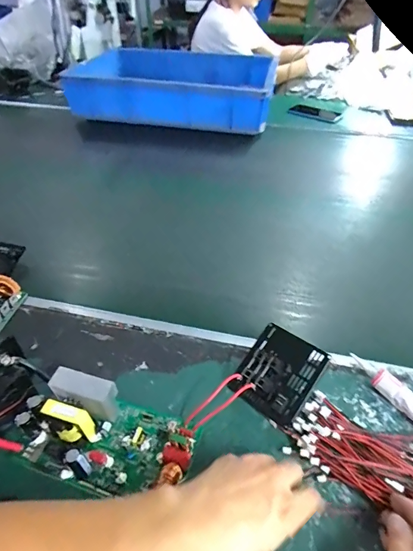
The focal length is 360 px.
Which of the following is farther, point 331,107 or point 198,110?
point 331,107

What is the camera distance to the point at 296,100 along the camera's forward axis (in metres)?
1.18

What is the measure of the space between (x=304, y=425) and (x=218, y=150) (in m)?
0.89

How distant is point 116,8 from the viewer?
1.47 m

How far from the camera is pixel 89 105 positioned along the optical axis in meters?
1.03

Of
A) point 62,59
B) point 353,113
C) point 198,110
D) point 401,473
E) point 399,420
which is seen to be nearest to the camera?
point 401,473

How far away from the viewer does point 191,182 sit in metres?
1.17

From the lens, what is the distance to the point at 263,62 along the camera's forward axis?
117.3cm

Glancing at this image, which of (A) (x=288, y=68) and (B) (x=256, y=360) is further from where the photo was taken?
(A) (x=288, y=68)

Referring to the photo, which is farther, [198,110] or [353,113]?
[353,113]

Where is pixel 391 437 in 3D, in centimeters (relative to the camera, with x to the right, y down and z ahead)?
(20.3, 17.8, 39.3)

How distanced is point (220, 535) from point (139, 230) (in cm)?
122.1

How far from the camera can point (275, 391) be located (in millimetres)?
415

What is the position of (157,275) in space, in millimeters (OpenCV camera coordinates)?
(-200, 1, 1456)

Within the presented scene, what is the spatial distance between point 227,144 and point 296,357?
0.81 meters

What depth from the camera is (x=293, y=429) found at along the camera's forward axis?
393mm

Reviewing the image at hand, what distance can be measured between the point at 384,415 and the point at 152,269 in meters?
1.17

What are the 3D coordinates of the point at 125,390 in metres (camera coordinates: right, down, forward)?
(-0.100, 0.143, 0.444)

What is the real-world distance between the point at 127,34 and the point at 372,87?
1.11 meters

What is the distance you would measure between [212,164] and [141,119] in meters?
0.24

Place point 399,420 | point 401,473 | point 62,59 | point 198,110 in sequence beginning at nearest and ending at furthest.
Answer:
point 401,473
point 399,420
point 198,110
point 62,59

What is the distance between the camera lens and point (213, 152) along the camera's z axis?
109.4 cm

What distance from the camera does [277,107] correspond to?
1.13 m
